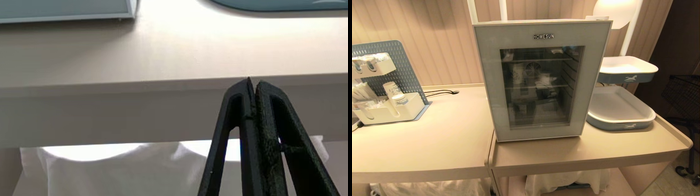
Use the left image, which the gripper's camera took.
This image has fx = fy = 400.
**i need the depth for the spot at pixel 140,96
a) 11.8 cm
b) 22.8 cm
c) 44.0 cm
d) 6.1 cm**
c

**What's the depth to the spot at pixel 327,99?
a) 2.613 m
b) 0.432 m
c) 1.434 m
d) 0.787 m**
b

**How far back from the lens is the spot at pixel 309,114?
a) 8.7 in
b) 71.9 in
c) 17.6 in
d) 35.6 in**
c

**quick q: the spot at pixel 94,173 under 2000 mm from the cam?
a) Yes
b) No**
a

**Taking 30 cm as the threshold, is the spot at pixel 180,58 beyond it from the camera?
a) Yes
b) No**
a

